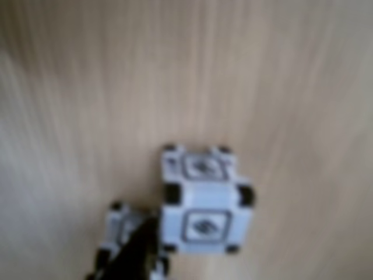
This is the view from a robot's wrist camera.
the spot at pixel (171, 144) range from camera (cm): 14.4
